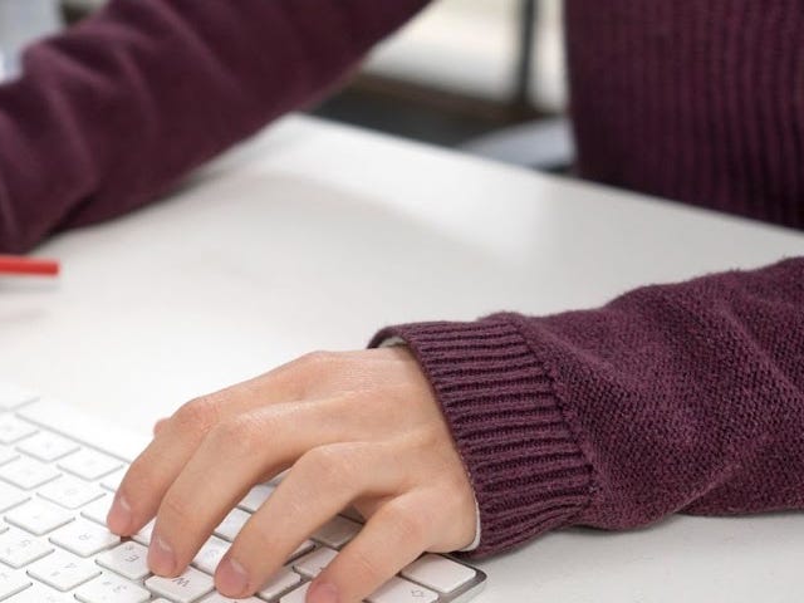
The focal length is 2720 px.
Query: I'd like the distance from the camera to the ribbed sweater cuff near (503, 427). No need to be exact. Spell it out.
Result: Thirty-six inches
Query: how long is the ribbed sweater cuff near (503, 427)
No need to be exact. Spell it out.
Result: Three inches
